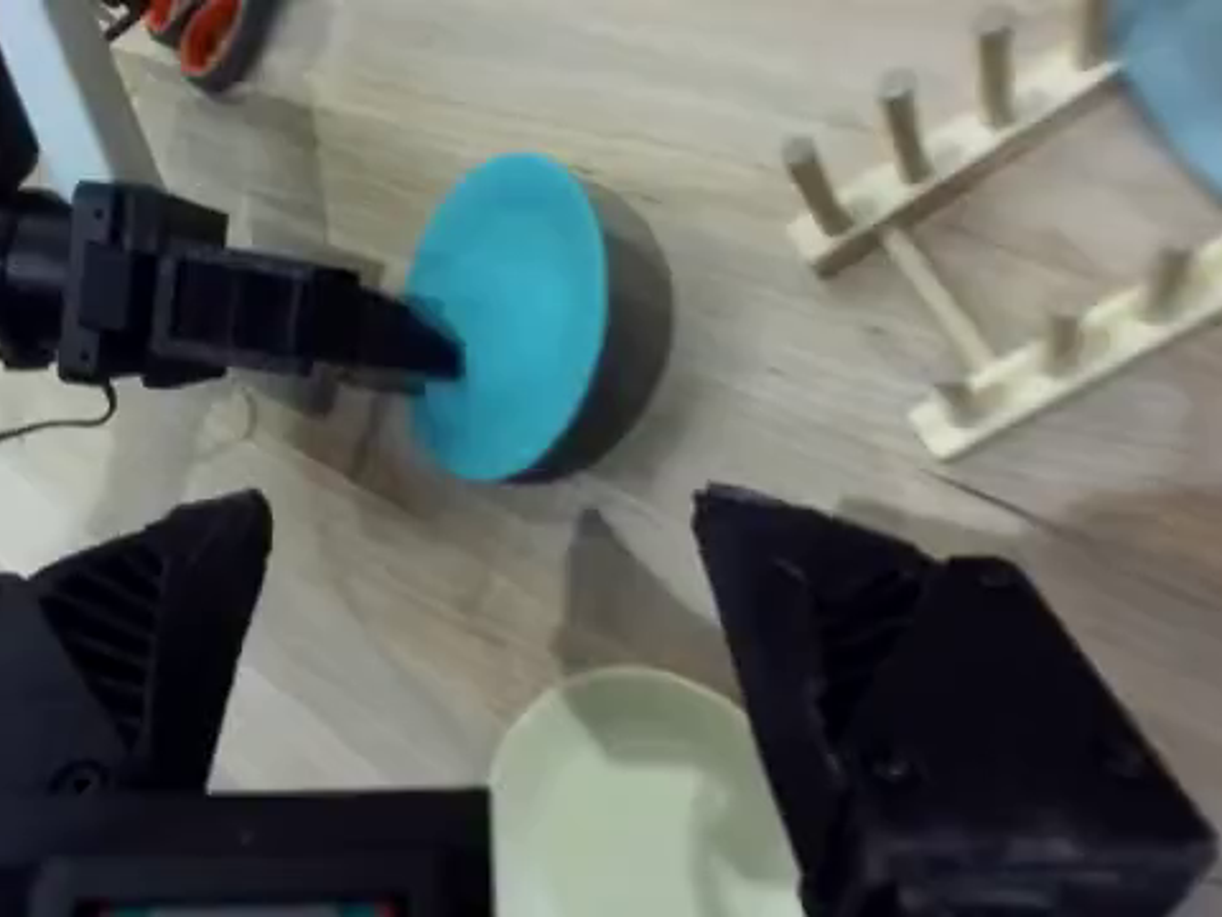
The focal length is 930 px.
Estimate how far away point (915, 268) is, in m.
0.270
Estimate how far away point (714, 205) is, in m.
0.317
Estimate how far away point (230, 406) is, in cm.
42.2
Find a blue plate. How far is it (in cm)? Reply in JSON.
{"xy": [507, 276], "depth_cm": 33.4}
